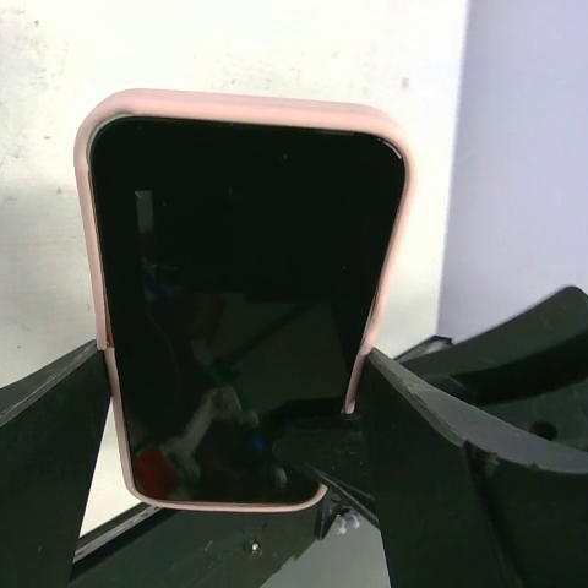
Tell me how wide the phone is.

75 mm.

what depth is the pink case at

95 mm.

